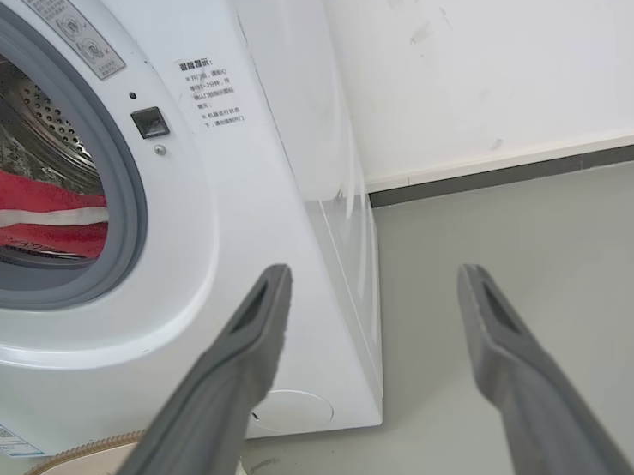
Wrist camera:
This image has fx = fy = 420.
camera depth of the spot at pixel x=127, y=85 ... 13.2 in.
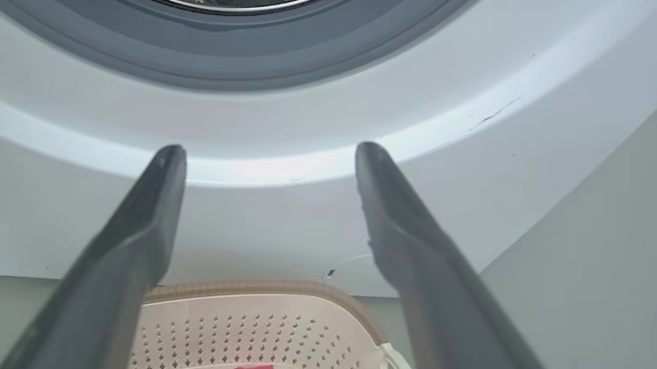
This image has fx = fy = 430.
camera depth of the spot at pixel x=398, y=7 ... 9.6 in.
